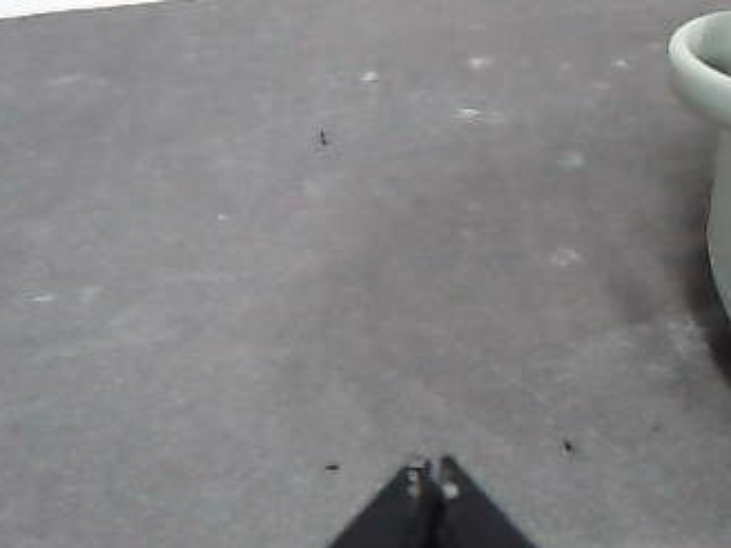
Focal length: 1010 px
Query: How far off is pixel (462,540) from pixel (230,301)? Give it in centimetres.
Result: 30.2 cm
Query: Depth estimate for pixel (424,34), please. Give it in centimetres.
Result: 63.4 cm
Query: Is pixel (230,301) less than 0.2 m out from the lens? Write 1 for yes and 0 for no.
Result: 0
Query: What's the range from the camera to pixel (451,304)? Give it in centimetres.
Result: 37.9 cm
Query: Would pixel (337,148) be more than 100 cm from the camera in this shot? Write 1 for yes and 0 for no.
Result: 0
